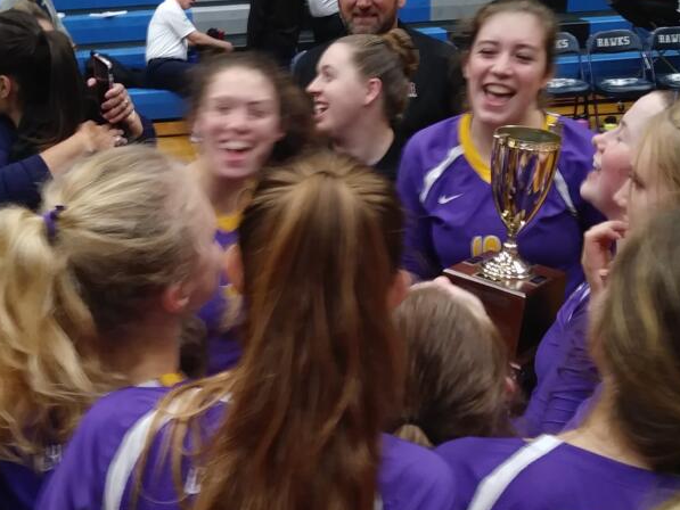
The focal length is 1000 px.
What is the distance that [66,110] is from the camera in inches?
96.3

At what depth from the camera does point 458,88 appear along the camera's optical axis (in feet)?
11.0

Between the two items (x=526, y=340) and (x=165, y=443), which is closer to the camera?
(x=165, y=443)

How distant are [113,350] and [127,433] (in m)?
0.23

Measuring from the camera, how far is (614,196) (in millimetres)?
2103

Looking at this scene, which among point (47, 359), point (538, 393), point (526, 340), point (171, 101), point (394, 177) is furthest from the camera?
point (171, 101)

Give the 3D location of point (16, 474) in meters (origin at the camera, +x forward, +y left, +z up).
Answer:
(1.27, 0.42, -0.28)

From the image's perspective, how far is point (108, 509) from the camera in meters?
1.00

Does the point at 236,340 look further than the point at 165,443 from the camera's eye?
Yes

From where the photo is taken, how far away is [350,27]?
3.59 metres

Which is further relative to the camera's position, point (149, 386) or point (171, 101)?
point (171, 101)

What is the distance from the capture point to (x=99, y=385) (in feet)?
3.98

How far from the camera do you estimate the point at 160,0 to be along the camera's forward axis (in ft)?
33.9

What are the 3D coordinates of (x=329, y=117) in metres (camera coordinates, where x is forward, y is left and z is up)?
(2.60, 0.03, 0.35)

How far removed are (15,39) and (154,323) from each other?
4.54 ft

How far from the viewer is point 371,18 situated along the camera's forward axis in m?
3.46

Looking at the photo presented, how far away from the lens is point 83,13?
1012cm

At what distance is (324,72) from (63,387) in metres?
1.57

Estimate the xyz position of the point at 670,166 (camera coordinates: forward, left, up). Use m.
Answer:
(1.72, -0.55, 0.14)

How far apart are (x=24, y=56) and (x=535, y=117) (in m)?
1.24

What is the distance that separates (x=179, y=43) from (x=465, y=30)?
18.8 feet

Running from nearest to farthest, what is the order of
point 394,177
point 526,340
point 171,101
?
point 526,340
point 394,177
point 171,101

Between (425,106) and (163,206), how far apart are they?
87.5 inches
